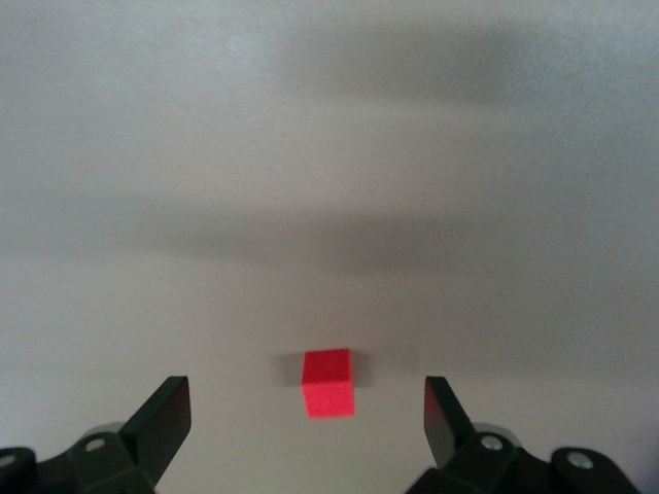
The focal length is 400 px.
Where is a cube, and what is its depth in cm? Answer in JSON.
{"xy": [327, 382], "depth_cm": 27.1}
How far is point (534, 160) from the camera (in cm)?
22.5
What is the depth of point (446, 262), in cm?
25.7
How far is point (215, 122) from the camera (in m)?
0.222
